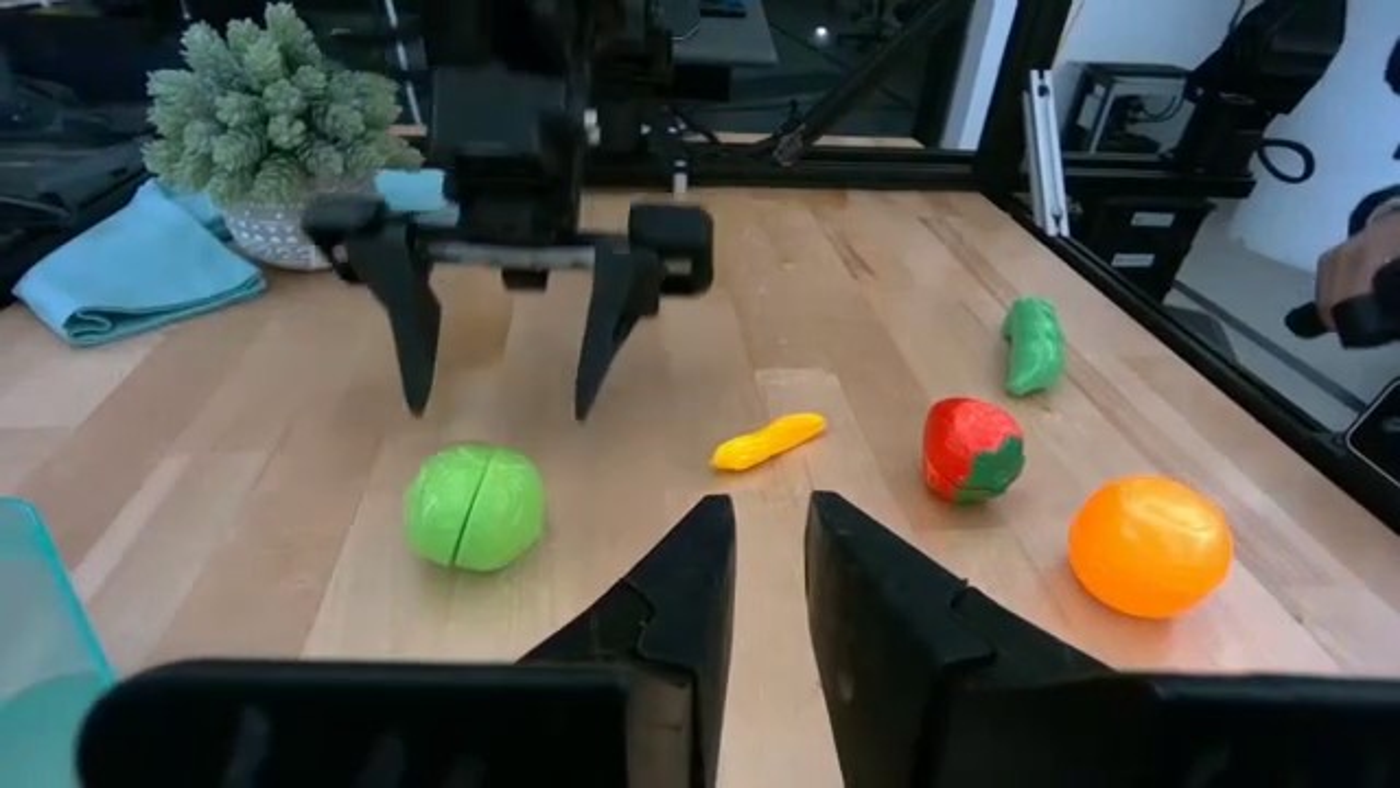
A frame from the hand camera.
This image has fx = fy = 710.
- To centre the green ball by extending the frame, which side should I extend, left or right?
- left
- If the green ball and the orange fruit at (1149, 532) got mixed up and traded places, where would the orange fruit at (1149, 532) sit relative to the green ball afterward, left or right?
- left
